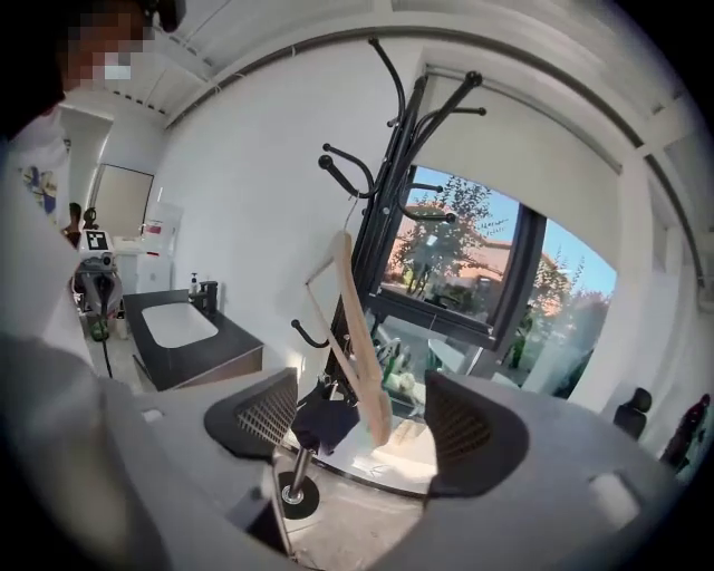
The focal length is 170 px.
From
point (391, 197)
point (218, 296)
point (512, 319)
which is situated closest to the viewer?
point (391, 197)

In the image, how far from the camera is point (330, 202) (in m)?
0.591

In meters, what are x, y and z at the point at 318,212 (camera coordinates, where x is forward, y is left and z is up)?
(0.606, 0.151, 0.278)

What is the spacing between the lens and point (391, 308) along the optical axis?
32.86 inches

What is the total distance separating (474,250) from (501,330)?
17.12 inches

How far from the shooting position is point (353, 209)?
0.565m

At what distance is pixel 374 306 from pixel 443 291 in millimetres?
363

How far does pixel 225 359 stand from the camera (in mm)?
517

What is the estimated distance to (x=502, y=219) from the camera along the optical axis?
725mm

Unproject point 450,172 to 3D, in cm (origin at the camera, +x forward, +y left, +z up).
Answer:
(63.4, -42.5, 52.1)

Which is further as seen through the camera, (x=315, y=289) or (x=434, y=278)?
(x=434, y=278)

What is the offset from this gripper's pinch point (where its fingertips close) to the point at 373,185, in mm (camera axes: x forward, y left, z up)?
(196, -37, 249)

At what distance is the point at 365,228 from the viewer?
303 mm

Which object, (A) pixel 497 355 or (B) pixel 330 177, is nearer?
(B) pixel 330 177

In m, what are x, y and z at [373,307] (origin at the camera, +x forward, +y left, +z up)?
(0.855, -0.078, -0.114)

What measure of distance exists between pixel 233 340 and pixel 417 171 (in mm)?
1249

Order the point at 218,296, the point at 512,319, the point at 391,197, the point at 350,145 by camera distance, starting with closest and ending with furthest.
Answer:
1. the point at 391,197
2. the point at 350,145
3. the point at 512,319
4. the point at 218,296

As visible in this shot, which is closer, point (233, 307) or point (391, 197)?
point (391, 197)

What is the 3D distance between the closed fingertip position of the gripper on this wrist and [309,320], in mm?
576

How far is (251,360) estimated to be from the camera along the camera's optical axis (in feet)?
2.137

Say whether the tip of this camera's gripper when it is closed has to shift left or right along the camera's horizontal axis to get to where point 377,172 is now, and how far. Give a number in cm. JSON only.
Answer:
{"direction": "right", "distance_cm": 7.9}

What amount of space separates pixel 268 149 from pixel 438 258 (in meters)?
1.032

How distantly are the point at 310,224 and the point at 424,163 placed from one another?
0.596 meters

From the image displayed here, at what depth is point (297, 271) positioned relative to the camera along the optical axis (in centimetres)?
64.4

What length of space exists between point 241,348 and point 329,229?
0.623 meters

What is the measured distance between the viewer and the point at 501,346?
0.671m

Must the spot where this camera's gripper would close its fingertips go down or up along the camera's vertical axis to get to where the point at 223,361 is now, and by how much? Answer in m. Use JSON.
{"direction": "down", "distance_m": 0.237}
